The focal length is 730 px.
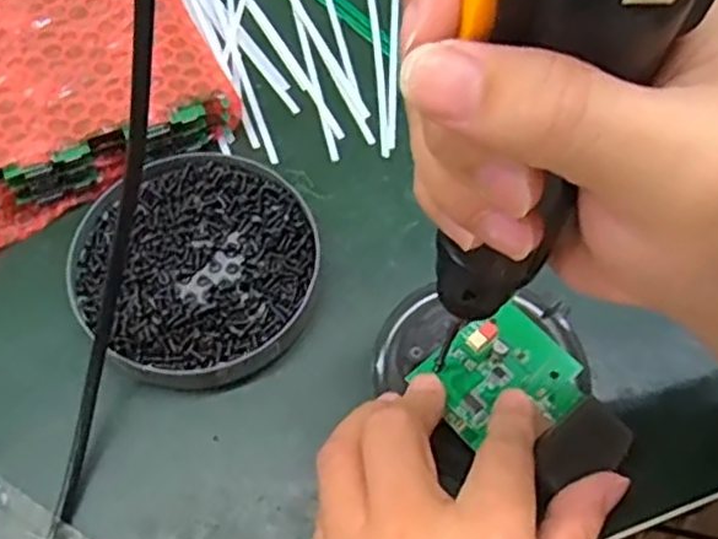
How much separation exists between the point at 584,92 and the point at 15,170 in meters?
0.28

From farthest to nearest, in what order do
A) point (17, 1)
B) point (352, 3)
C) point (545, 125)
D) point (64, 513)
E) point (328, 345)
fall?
point (352, 3) → point (17, 1) → point (328, 345) → point (64, 513) → point (545, 125)

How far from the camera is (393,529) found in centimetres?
23.5

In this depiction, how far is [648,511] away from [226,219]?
0.710 feet

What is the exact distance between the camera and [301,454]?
31.2cm

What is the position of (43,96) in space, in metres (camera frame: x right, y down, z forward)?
(-0.157, -0.086, 0.350)

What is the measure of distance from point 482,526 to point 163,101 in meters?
0.24

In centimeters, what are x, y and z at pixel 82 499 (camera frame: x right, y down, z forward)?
(-11.2, 9.3, 29.3)

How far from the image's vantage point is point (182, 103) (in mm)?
352

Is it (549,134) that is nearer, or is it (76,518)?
(549,134)

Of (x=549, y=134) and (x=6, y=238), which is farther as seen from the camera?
(x=6, y=238)

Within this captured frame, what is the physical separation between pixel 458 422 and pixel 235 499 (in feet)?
0.32

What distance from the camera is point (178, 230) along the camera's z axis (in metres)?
0.34

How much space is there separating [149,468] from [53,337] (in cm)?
8.2

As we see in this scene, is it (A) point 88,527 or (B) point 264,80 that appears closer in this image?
(A) point 88,527

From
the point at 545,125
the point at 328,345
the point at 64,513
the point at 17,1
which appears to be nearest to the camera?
the point at 545,125

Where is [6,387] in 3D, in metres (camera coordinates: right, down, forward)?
(-0.159, 0.053, 0.321)

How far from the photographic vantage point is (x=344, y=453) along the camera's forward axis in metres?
0.26

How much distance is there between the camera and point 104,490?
11.67 inches

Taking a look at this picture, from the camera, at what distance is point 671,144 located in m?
0.15

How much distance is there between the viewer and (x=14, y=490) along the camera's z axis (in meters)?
0.30

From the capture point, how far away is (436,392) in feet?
0.96

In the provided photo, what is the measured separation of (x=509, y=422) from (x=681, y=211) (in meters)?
0.14
